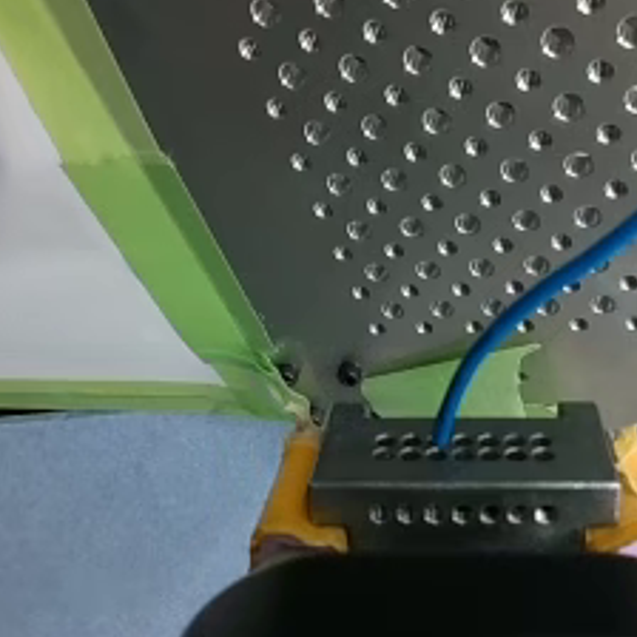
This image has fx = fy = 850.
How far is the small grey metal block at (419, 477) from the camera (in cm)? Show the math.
Real size: about 3.9 cm
Edges: (314, 477), (615, 477)
Size in the image = 615 - 314 = 301 px
Distance = focal length * real size / size in the image = 850 * 3.9 / 301 = 11.0 cm
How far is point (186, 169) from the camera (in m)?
0.301
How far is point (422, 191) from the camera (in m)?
0.287
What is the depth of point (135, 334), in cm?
38.8
